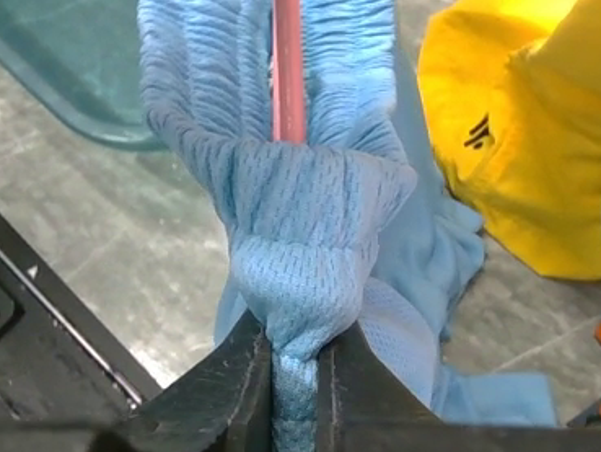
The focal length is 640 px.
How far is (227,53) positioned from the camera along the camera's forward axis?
0.436ft

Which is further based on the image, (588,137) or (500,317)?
(500,317)

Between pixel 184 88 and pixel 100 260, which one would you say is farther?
pixel 100 260

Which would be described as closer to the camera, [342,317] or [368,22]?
[342,317]

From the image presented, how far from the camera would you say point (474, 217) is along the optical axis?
442 mm

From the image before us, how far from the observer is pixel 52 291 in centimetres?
47.4

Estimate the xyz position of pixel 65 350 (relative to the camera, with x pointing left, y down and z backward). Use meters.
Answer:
(0.166, 0.088, -0.458)

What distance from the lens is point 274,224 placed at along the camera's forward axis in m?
0.107

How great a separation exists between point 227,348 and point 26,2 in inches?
21.27

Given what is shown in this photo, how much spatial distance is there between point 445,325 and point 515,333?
4.8 cm

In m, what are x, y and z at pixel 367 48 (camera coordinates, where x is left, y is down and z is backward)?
(-0.015, -0.039, -0.139)

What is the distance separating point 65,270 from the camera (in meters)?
0.478

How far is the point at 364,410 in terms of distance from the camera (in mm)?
80

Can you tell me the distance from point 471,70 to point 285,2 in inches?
14.78

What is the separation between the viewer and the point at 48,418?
44.0 centimetres

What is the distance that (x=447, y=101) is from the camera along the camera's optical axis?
48.1cm

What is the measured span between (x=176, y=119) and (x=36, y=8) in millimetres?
500
